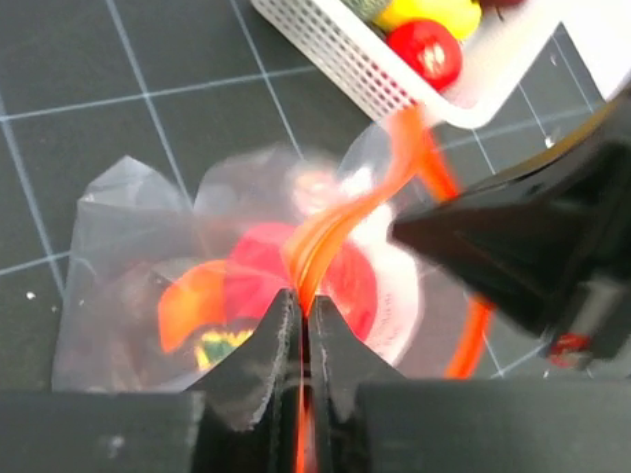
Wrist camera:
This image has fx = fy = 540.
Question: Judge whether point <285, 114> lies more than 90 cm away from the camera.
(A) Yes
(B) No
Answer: (B) No

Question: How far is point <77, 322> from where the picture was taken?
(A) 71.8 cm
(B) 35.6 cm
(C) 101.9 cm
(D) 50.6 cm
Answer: (B) 35.6 cm

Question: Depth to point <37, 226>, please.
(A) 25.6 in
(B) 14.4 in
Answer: (B) 14.4 in

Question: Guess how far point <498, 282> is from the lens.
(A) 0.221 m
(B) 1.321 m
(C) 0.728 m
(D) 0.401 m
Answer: (A) 0.221 m

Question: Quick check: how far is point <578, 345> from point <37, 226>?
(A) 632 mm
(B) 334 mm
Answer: (B) 334 mm

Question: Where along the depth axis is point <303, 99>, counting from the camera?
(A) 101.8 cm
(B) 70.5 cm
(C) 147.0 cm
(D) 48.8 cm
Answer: (D) 48.8 cm

